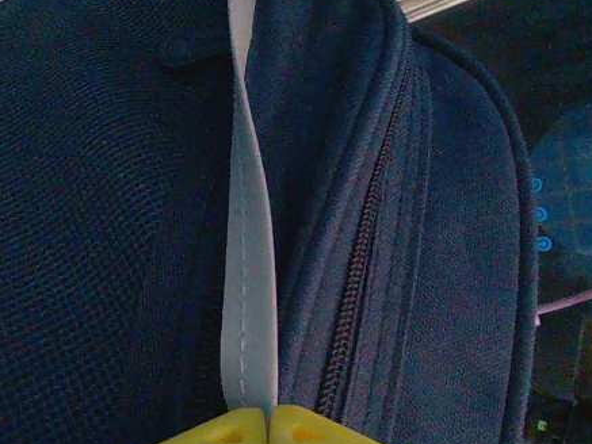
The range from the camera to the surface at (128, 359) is 4 inches.
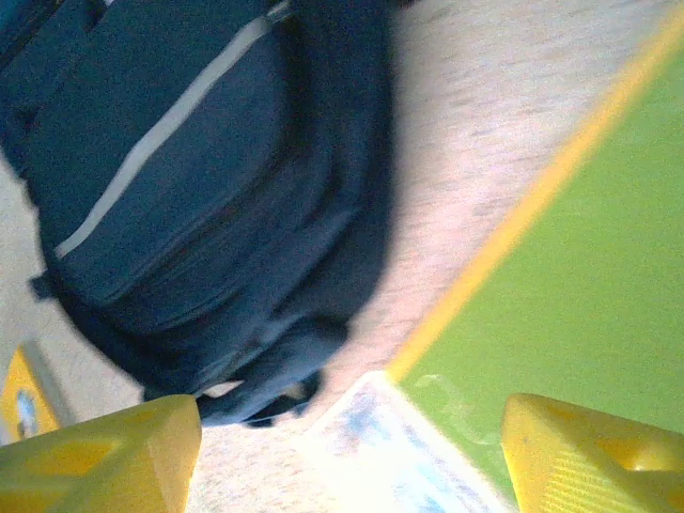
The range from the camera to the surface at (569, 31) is 7 inches.
